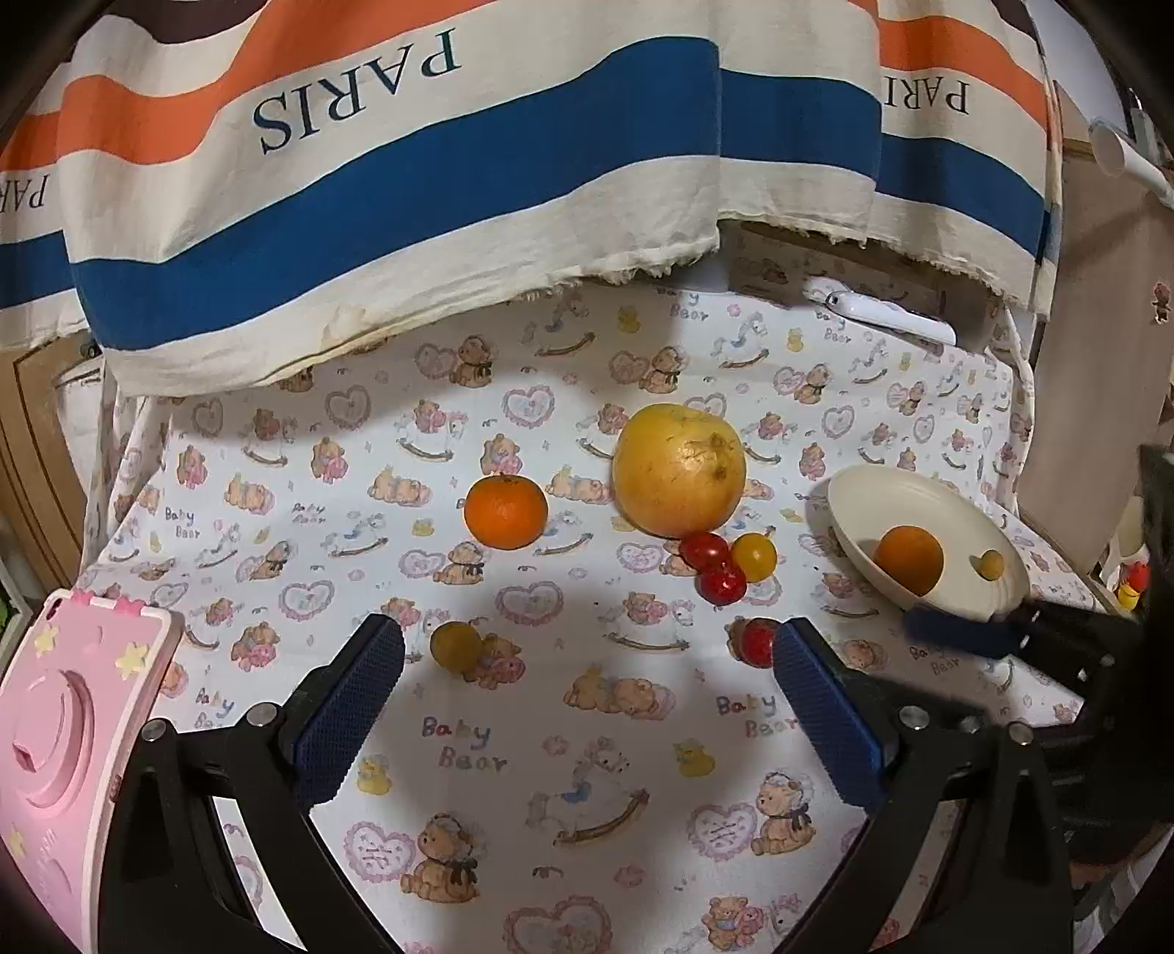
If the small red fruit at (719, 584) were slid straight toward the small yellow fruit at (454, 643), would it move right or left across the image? left
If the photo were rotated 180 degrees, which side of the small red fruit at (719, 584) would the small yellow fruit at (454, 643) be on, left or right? right
